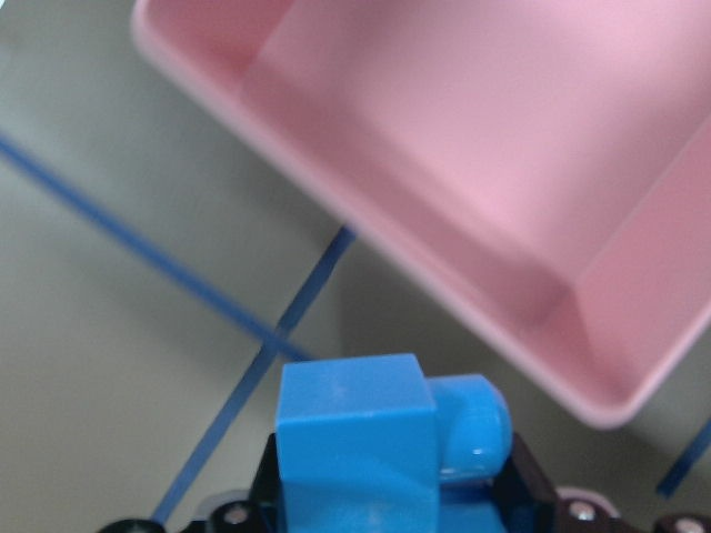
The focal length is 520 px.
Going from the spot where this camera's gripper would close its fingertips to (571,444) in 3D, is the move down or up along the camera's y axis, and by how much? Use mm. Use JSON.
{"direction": "down", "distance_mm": 48}

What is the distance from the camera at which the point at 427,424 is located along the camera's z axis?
12.1cm

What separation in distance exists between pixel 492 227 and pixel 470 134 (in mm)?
53

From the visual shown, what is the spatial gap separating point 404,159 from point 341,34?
78mm

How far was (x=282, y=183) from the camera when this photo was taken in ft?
0.98

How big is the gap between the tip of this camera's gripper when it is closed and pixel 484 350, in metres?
0.16

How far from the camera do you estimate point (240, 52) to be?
279mm

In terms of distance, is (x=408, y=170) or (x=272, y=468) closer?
(x=272, y=468)

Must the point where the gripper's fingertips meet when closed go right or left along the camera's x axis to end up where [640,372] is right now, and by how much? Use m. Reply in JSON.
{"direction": "right", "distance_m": 0.097}

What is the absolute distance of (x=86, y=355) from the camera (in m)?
0.31

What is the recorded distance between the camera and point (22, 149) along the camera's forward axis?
0.30 meters

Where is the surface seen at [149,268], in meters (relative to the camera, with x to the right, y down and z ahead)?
(-0.124, 0.000, 0.307)

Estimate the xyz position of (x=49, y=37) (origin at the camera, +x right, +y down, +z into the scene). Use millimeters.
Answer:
(-178, -133, 295)

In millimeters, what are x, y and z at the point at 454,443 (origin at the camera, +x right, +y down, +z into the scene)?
(24, 44, 129)

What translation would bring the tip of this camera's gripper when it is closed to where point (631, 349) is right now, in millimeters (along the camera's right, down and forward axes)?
(102, -24, 56)

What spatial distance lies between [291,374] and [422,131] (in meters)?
0.19

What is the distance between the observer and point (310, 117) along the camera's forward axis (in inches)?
11.47

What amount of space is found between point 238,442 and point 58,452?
0.374 feet

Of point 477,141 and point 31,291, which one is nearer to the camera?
point 477,141

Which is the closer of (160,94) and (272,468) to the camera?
(272,468)

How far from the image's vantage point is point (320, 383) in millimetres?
135

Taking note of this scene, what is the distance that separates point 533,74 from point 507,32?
0.03 m

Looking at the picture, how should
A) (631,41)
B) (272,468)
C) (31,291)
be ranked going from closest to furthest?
(272,468) < (631,41) < (31,291)

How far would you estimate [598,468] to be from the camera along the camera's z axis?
310 mm

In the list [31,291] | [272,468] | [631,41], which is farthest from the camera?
[31,291]

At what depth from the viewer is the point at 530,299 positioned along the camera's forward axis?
0.30 m

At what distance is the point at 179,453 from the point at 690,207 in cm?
31.2
